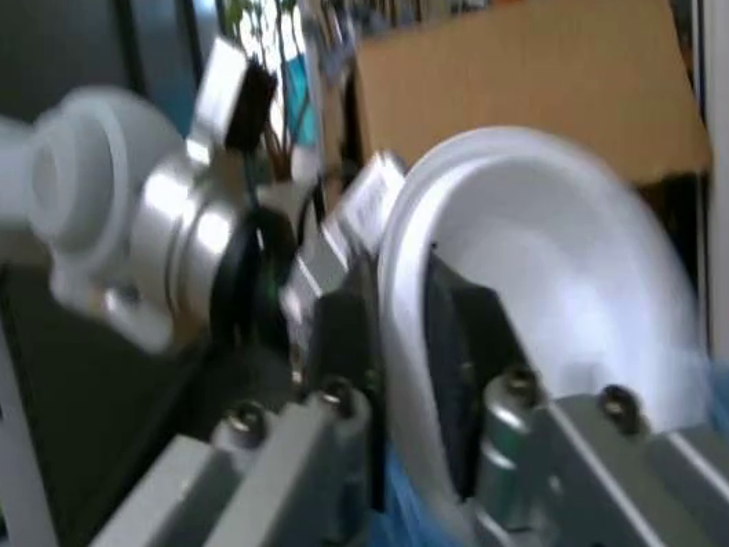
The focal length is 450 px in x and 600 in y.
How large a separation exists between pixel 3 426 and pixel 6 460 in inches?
1.46

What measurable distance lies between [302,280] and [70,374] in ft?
1.984

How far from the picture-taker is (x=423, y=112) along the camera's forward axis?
476 mm

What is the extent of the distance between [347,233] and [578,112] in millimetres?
350

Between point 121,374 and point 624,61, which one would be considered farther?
point 121,374

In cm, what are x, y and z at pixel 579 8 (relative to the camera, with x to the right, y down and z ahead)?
(23.0, -21.2, 48.8)

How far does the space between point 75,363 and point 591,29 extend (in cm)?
77.0

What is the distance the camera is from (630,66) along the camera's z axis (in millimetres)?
473

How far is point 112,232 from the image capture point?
0.251 metres

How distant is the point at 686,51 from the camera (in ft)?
1.557

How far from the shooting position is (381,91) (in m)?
0.479

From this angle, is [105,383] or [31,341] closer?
[31,341]

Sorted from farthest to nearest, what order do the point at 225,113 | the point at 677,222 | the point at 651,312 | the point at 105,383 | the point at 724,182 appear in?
1. the point at 105,383
2. the point at 677,222
3. the point at 724,182
4. the point at 225,113
5. the point at 651,312

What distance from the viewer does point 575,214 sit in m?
0.152

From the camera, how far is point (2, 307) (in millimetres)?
551

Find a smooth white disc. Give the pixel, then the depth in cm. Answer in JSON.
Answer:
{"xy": [532, 279], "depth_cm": 15.5}

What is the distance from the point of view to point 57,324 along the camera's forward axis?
64.1cm

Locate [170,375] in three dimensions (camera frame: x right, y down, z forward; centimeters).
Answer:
(-42.7, 16.8, 96.5)
